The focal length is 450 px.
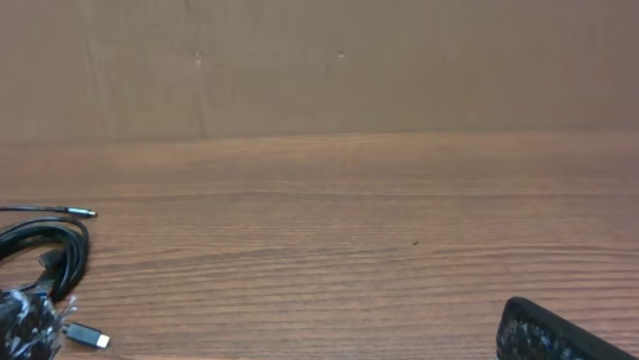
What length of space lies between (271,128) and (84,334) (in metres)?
0.38

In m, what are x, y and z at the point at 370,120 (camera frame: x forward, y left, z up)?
(0.637, -0.070, 0.084)

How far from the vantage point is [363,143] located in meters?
0.61

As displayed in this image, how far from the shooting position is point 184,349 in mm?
319

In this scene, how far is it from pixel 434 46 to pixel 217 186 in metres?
0.33

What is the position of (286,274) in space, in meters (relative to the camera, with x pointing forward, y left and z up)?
(0.387, 0.028, -0.080)

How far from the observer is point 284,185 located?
1.706 ft

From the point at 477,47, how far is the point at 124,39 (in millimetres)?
468

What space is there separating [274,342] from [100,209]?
0.905ft

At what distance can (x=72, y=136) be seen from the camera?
649 millimetres

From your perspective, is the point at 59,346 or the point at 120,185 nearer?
the point at 59,346

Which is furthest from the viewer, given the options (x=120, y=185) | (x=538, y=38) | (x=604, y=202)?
(x=538, y=38)

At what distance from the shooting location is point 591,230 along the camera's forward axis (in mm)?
434

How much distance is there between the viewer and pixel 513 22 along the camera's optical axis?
1.889 feet

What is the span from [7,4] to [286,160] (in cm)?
43.2

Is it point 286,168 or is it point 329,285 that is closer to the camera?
point 329,285

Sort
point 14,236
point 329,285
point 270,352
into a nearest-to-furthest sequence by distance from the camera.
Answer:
point 270,352, point 329,285, point 14,236

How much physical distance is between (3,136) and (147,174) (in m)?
0.29

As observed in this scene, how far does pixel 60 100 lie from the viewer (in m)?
0.62

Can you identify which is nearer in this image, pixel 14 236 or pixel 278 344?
pixel 278 344

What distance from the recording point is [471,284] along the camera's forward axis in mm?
373

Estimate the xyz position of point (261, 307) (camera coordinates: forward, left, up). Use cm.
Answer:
(35.3, 4.5, -9.9)

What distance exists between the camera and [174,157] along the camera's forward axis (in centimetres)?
59.3
